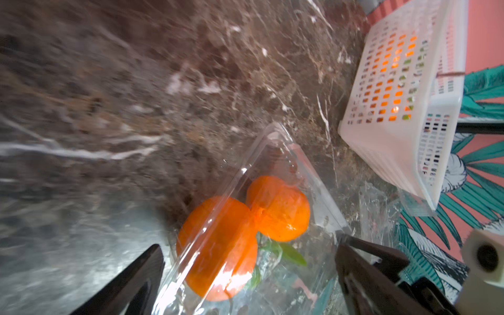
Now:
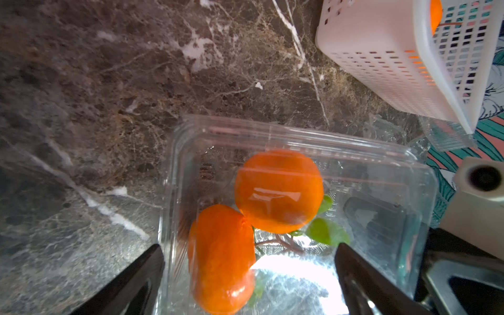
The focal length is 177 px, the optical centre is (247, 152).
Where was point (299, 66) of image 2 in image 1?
[326, 146]
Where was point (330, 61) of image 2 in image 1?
[344, 142]
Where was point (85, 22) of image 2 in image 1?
[227, 121]
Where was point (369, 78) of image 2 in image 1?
[369, 159]
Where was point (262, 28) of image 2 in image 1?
[310, 122]
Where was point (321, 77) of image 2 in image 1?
[338, 153]
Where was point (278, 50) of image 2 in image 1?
[316, 135]
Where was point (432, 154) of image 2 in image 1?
[404, 215]
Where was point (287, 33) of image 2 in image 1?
[323, 125]
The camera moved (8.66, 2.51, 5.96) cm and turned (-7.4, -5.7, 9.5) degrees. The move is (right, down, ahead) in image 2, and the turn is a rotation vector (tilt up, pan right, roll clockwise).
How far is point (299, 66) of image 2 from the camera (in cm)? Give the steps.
Same point in image 1: (326, 146)
Lens distortion: small
Corrected for the turn = (326, 146) rotated by (7.4, 5.7, -9.5) degrees = (346, 107)
Shift in x = 346 - 299 = 47 px
Pixels from centre = 346 - 247 = 99 px
Depth = (focal length * move right - pixels from centre * move ahead) / shift = (177 * 8.66 - 99 * 5.96) / 47 = (1532.82 - 590.04) / 47 = 942.78 / 47 = 20.1 cm
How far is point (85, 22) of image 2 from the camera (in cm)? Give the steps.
Same point in image 1: (227, 121)
Lens distortion: small, but non-square pixels can throw off triangulation
Depth by eye: about 10.3 cm
